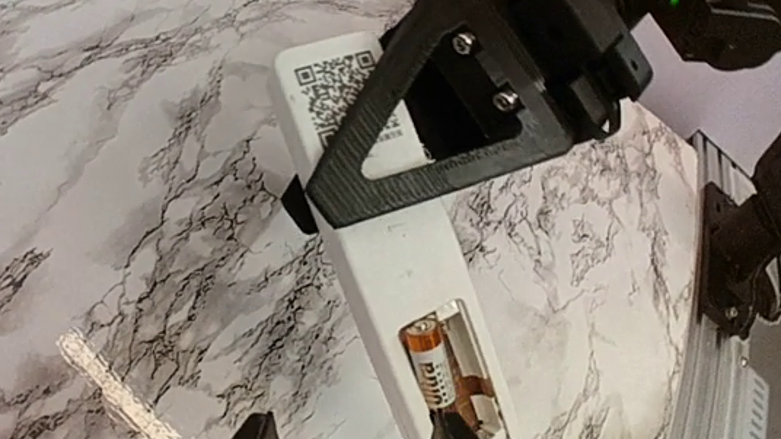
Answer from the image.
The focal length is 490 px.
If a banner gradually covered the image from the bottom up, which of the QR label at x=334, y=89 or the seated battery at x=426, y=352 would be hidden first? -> the seated battery
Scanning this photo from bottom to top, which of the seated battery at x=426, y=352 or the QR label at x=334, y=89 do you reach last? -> the QR label
